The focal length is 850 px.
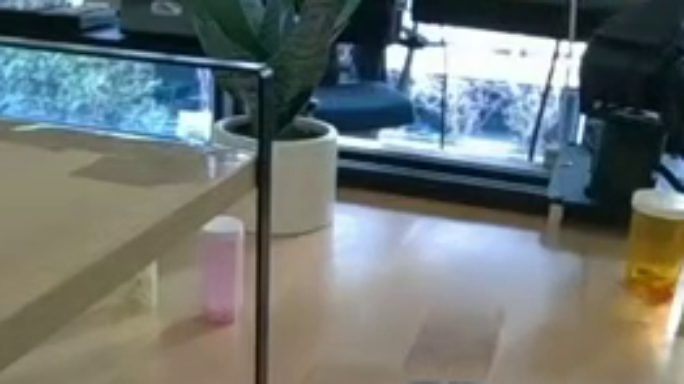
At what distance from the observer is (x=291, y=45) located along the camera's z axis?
0.64 metres

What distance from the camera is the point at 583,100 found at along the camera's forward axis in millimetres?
719

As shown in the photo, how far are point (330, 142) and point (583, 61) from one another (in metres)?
0.23

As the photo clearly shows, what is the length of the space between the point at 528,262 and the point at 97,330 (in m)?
0.32

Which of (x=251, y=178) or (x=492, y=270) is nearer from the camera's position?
(x=251, y=178)

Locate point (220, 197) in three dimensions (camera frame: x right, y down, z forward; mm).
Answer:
(-42, 2, 298)

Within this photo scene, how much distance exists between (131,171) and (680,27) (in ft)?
1.78

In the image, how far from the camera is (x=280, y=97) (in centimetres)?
66.5

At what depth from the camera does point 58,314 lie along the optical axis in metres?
0.21

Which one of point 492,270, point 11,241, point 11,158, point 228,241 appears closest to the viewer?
point 11,241

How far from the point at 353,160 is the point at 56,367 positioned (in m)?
0.42

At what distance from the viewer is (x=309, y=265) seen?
611 mm

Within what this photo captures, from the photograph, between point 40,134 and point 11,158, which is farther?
point 40,134

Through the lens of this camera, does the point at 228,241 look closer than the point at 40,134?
No

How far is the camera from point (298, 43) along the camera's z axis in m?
0.64

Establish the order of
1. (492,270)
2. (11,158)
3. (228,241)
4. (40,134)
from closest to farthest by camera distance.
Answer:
(11,158), (40,134), (228,241), (492,270)

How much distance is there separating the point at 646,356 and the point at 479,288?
0.417 ft

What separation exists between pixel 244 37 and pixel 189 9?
0.04 meters

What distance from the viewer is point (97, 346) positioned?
476 mm

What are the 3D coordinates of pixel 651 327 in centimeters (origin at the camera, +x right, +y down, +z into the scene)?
(20.3, 8.9, 54.2)

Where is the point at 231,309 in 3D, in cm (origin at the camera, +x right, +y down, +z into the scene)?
(-6.8, 7.2, 51.5)

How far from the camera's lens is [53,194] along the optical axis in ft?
0.90

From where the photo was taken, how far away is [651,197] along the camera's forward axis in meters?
0.59
